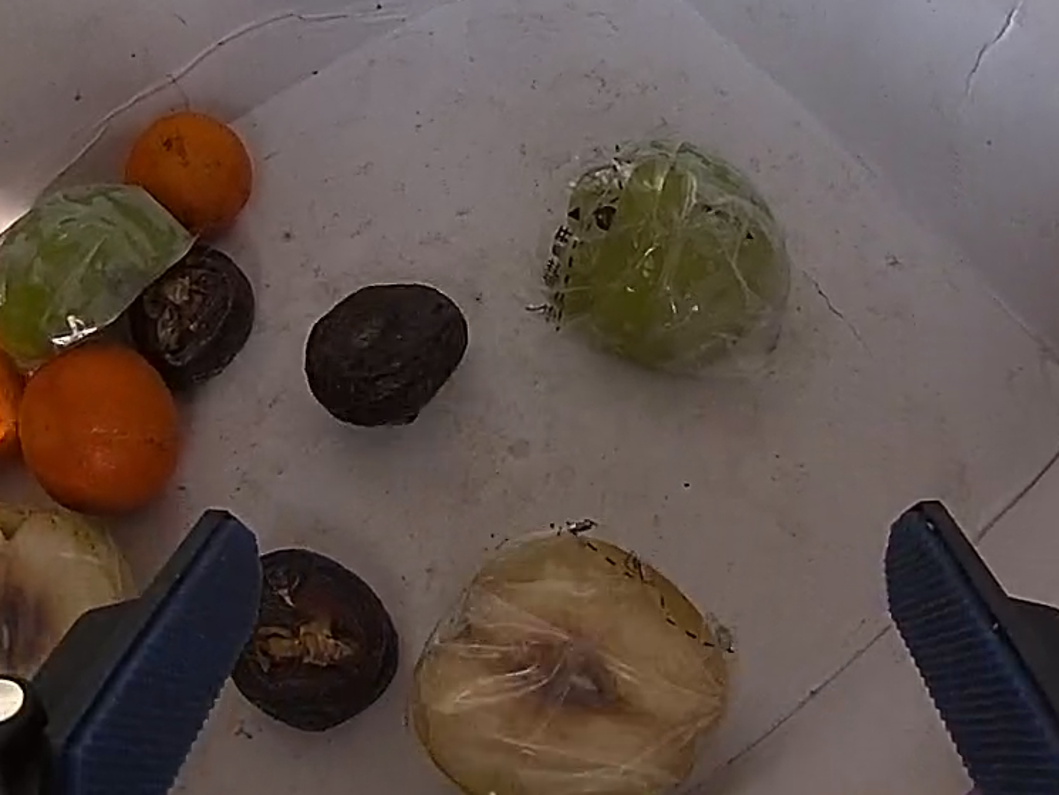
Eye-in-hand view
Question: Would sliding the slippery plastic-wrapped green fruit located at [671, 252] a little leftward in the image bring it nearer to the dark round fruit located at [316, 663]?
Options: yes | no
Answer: yes

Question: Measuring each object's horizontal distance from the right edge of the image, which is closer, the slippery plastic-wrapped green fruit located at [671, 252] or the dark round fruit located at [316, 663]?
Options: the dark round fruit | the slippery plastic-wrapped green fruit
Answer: the slippery plastic-wrapped green fruit

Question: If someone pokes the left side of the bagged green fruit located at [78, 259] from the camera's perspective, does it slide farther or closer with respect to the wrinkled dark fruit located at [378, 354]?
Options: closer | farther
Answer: closer

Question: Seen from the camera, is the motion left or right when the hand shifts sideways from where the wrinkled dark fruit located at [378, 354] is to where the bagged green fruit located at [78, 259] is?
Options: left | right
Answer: left

